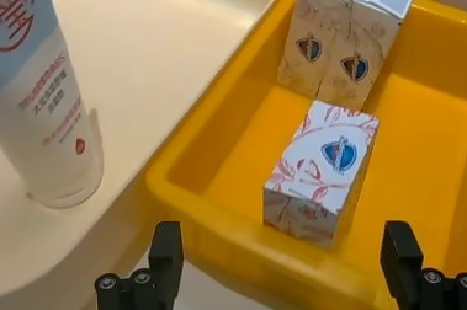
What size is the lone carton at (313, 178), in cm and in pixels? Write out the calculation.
Physical size ≈ 6.7 cm
Opposite edges: (289, 233), (345, 108)
Size in pixels = √((345 - 289)² + (233 - 108)²) = 137 px
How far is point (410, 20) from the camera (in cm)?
37.1
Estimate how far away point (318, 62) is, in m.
0.353
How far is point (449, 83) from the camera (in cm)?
39.3
